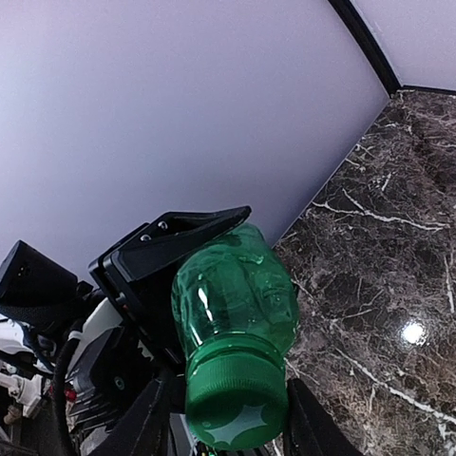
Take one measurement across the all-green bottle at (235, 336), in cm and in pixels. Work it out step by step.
True size ~ 4.5 cm
Opposite edges: (183, 344), (296, 329)
Apparent size = sqrt((296 - 183)**2 + (344 - 329)**2) = 114 px
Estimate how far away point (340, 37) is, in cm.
59.1
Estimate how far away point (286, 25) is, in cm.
54.3
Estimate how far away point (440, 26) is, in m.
0.418
